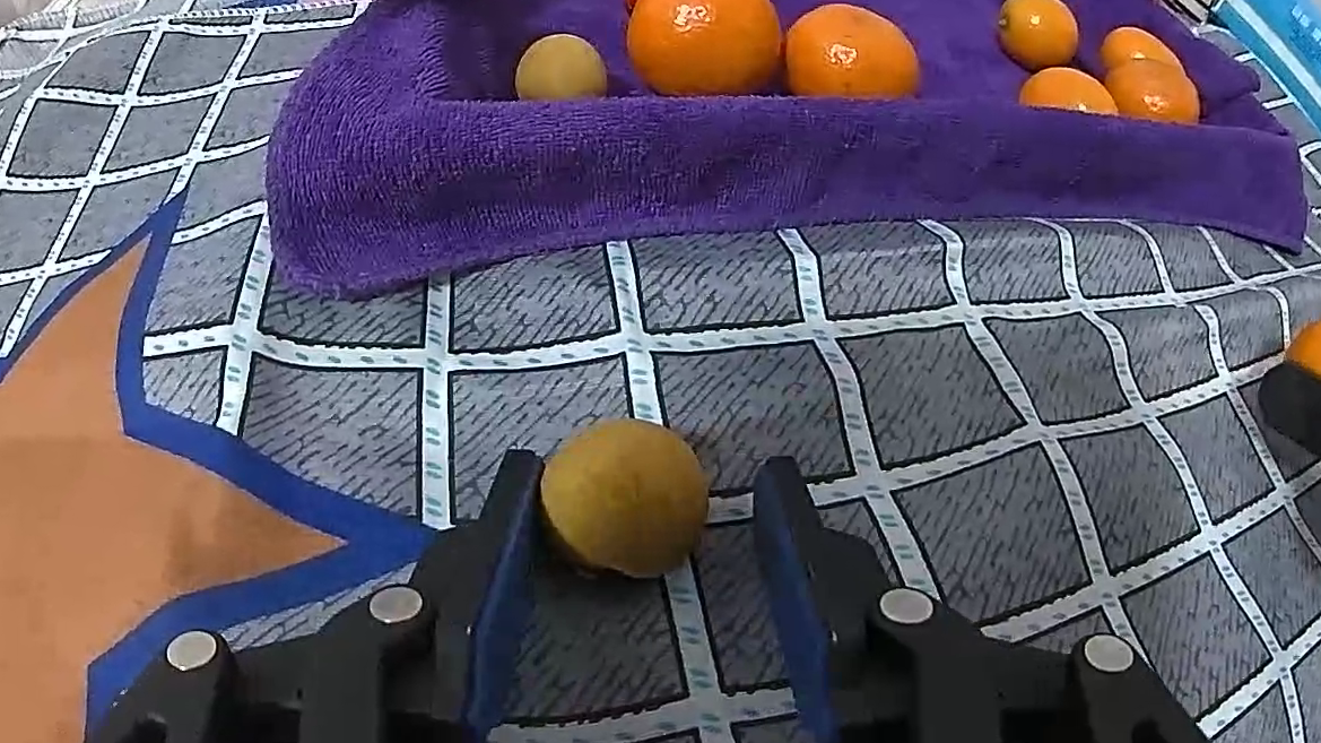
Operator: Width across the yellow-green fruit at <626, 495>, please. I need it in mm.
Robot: 26 mm
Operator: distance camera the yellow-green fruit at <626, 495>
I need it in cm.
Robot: 10.3 cm
